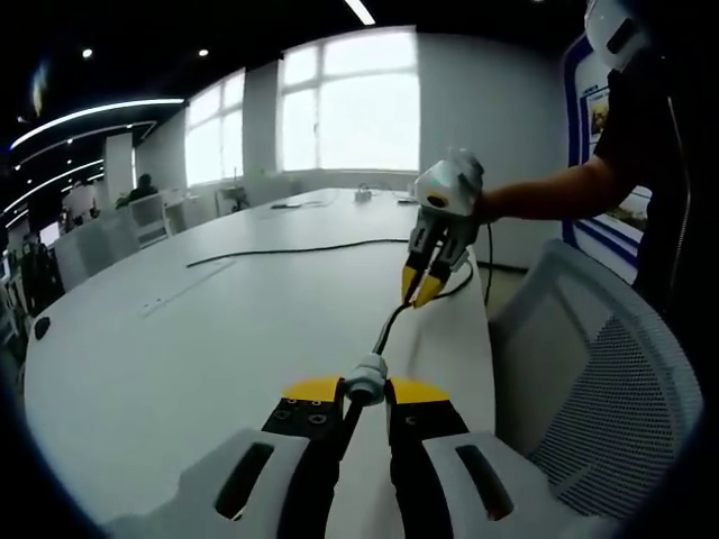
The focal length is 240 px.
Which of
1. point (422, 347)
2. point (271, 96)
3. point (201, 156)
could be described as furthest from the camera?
point (201, 156)

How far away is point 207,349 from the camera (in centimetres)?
26.8

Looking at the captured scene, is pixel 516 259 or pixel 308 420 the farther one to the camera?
pixel 516 259

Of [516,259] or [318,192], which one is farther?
[516,259]

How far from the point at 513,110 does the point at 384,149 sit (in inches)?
56.63

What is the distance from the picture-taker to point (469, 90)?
5.334 ft

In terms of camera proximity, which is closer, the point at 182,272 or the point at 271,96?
the point at 182,272

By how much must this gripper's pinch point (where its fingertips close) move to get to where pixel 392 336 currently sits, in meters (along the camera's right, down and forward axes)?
(0.036, 0.029, 0.199)

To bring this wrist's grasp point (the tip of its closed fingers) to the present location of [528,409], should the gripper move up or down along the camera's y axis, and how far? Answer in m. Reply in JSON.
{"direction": "down", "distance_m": 0.081}

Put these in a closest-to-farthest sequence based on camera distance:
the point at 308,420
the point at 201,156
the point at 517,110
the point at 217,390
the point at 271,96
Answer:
the point at 308,420
the point at 217,390
the point at 517,110
the point at 271,96
the point at 201,156

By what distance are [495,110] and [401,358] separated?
2.44 m

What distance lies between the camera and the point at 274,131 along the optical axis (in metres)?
2.48

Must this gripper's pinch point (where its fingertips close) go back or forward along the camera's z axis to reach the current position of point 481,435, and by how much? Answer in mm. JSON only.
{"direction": "back", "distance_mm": 62}

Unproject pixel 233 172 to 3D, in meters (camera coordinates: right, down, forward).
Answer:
(-1.963, -1.497, 2.966)

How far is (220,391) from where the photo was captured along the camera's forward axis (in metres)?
0.21

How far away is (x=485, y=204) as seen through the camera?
0.976 ft

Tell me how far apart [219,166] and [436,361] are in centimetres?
403.1

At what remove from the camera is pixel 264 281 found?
0.46m

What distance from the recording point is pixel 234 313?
350 mm

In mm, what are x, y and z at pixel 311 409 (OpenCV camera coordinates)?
(-19, 51, 77)

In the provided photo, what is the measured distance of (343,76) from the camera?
79.27 inches

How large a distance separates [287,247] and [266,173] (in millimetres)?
2641

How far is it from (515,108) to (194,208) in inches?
162.87

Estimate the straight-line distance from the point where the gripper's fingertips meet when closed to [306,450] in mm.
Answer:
67

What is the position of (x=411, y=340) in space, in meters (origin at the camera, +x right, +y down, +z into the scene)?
(0.064, 0.092, 0.306)

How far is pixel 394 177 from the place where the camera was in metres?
2.32

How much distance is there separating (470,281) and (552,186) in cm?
25.5
